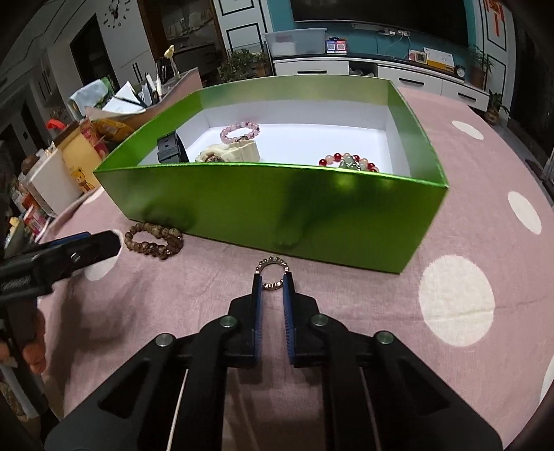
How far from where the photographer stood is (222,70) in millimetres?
1515

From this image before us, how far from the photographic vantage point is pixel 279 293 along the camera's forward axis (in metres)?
0.13

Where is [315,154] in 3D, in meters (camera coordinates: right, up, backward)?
(0.044, 0.075, -0.215)

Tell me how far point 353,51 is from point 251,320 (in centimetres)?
213.9

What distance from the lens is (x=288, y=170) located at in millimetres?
87

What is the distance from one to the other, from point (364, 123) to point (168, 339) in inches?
11.39

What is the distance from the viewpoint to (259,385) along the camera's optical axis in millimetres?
93

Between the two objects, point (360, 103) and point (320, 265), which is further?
point (360, 103)

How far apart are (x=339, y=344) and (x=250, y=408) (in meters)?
0.07

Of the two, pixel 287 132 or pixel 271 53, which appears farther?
pixel 271 53

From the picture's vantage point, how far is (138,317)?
0.422ft

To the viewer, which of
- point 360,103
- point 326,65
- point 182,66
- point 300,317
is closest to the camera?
point 300,317

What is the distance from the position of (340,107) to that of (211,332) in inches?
10.61

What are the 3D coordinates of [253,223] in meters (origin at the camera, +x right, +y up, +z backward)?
(-0.012, 0.001, -0.127)

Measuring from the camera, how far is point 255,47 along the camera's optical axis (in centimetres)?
147.9

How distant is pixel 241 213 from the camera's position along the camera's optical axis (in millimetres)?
122

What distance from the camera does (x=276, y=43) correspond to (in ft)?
4.06
